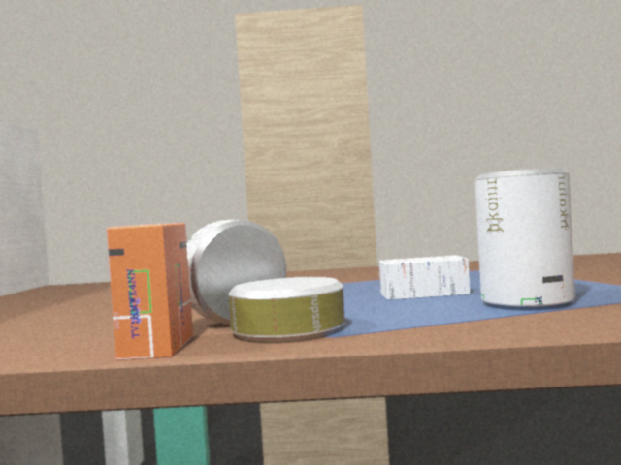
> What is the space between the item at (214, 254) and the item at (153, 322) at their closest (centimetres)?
1.2
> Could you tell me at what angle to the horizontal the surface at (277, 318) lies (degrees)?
90
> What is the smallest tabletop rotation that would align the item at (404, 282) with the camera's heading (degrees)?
88
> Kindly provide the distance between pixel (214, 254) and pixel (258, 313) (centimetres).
8.0
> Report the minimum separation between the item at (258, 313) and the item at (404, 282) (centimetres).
10.2
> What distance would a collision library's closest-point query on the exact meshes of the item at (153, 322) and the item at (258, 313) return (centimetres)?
2.9
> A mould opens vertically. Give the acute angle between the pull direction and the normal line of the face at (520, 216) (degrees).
90
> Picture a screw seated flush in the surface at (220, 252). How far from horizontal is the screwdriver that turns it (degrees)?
0
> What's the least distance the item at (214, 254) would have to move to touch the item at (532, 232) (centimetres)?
16.3
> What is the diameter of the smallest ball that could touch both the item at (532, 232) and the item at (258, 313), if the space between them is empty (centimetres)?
12.4
